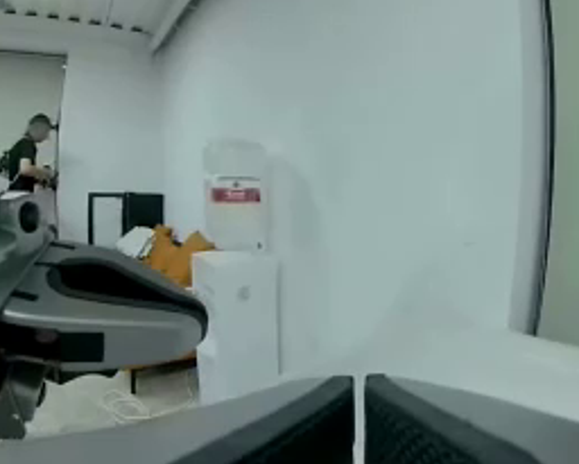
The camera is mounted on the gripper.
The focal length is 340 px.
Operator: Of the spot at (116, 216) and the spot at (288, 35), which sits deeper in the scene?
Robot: spot at (116, 216)
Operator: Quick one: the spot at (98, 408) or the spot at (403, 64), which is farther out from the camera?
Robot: spot at (98, 408)
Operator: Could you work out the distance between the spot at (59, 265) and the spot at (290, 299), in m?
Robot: 1.4
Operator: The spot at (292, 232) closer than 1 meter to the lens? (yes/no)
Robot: no
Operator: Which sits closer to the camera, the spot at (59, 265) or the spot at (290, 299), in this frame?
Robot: spot at (59, 265)
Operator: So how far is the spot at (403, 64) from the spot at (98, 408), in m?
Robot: 2.2
